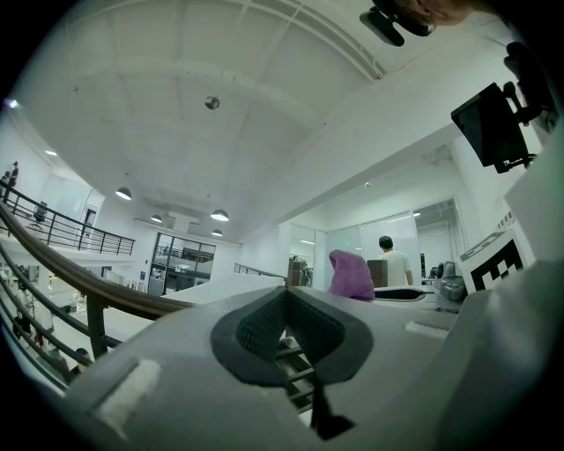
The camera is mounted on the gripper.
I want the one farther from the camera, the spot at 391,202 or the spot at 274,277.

The spot at 391,202

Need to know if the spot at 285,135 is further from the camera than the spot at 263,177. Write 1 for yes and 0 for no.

0

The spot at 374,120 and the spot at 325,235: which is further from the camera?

The spot at 325,235

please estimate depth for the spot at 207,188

Around 439cm

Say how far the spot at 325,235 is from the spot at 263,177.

Around 263cm

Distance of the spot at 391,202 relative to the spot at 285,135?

Around 269cm

